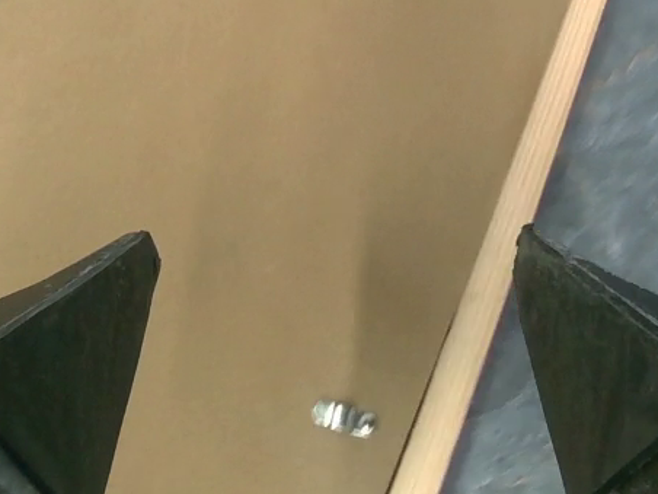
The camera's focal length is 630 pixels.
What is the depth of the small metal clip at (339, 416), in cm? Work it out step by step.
True size ~ 2.4 cm
Endpoints: (313, 409), (376, 427)
Apparent size = sqrt((376 - 313)**2 + (427 - 409)**2) = 66 px
Depth = focal length * true size / apparent size = 630 * 2.4 / 66 = 22.9 cm
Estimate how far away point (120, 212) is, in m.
0.27
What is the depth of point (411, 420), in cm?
21.8
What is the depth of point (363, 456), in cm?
21.9
